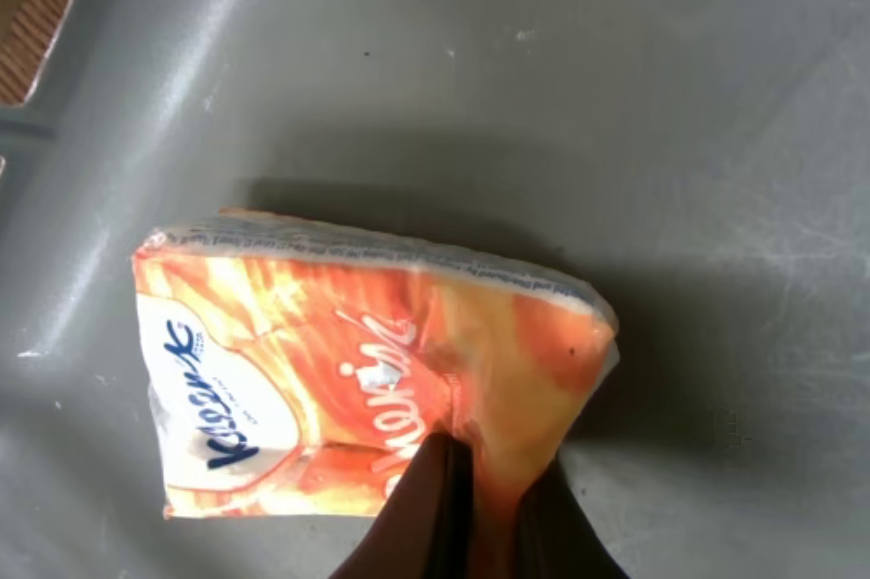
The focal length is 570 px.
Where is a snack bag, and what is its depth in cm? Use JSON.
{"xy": [338, 338], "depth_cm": 8.7}
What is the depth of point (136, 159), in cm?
11.4
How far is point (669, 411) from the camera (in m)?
0.098
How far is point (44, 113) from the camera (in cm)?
10.2
